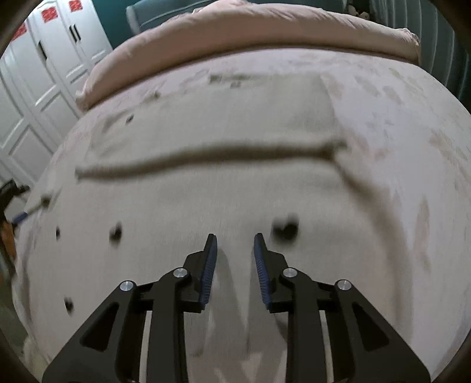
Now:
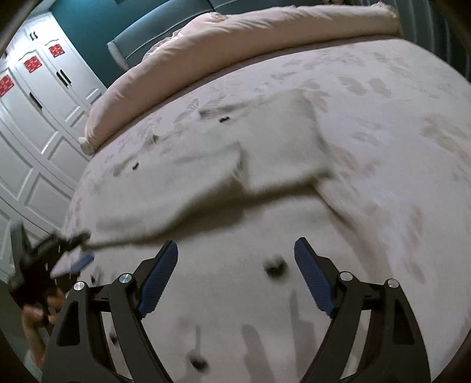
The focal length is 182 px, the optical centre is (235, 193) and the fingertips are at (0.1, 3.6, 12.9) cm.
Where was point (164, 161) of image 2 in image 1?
[163, 115]
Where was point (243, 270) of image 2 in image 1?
[247, 223]
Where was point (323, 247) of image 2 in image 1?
[336, 215]
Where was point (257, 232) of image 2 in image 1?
[263, 188]
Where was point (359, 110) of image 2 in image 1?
[373, 106]
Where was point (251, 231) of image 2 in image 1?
[256, 187]
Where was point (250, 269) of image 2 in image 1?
[255, 224]
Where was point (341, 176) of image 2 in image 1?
[355, 153]
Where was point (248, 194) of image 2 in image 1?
[256, 150]
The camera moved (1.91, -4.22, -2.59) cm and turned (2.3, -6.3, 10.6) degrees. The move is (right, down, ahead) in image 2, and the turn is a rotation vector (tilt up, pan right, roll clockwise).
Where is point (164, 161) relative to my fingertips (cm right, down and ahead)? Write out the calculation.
Same point in image 1: (163, 115)
Lens distortion: too large to triangulate
Estimated depth ≈ 32.9 cm
Right of the camera ≈ -13.5 cm
Down from the camera ≈ -6.1 cm
From the fingertips = (right, down, depth) - fingertips = (-13.5, -6.1, 32.9) - (0.1, 3.6, 12.9) = (-13.6, -9.7, 20.0) cm
If I closed now, would that point be between the fingertips? no
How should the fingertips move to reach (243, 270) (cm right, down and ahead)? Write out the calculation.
Same point in image 1: (247, 223)
Lens distortion: too large to triangulate
Estimated depth ≈ 16.3 cm
Right of the camera ≈ 0.8 cm
Down from the camera ≈ 7.3 cm
From the fingertips = (right, down, depth) - fingertips = (0.8, 7.3, 16.3) - (0.1, 3.6, 12.9) = (0.7, 3.7, 3.4) cm
If I closed now, would that point be between the fingertips? no
